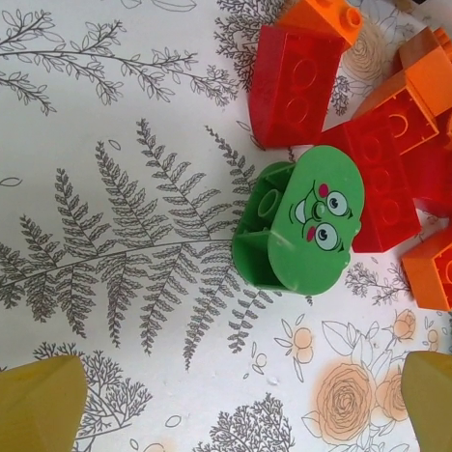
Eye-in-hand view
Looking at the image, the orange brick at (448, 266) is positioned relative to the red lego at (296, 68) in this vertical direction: down.
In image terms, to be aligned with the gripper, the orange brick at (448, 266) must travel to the left.
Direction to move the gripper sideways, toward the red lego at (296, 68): right.
